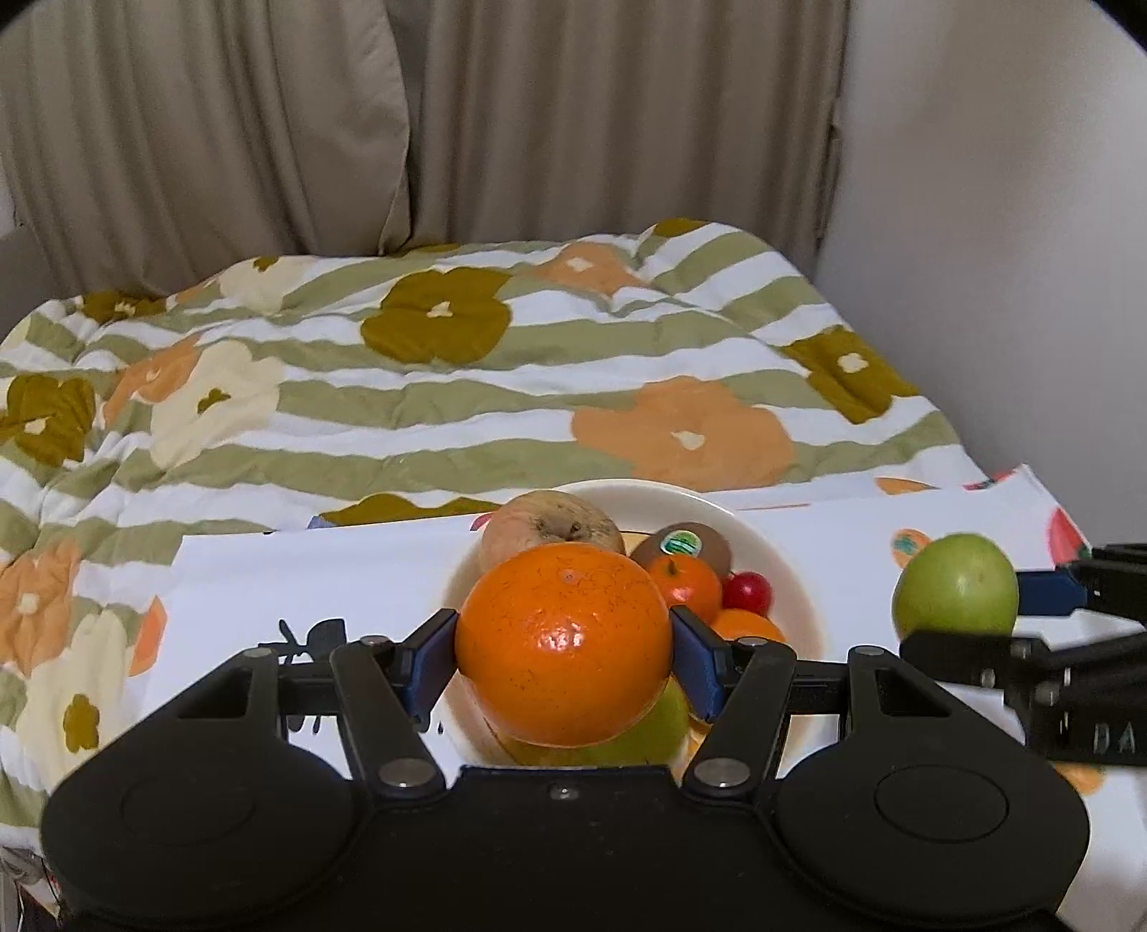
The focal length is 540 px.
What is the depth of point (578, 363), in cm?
75.5
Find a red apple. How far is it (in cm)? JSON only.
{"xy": [746, 590], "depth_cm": 25.8}
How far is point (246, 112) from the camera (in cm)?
78.3
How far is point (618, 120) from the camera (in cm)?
99.2
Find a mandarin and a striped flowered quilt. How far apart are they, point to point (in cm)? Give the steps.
Mandarin: at (563, 639), depth ~ 12.0 cm
Striped flowered quilt: at (439, 380), depth ~ 74.8 cm
Difference in the image plane ~ 27.1 cm
Depth difference = 74.8 - 12.0 = 62.8 cm
Straight-line distance = sqrt(difference in the image plane**2 + depth difference**2) = sqrt(27.1**2 + 62.8**2) = 68.4 cm
